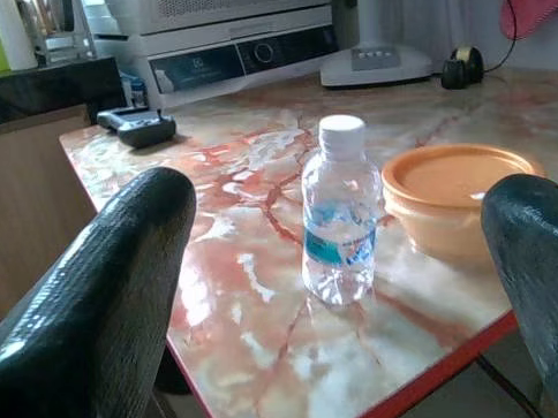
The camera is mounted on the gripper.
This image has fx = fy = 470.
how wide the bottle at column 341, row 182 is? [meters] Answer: Somewhere near 0.049 meters.
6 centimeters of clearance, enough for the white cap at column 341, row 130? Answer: yes
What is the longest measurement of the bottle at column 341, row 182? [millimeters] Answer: 132 millimeters.
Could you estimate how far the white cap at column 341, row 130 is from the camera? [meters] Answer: Looks like 0.286 meters.
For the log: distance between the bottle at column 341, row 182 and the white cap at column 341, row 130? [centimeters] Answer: I'd say 3.3 centimeters.
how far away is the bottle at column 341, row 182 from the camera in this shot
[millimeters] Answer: It's about 295 millimeters away.
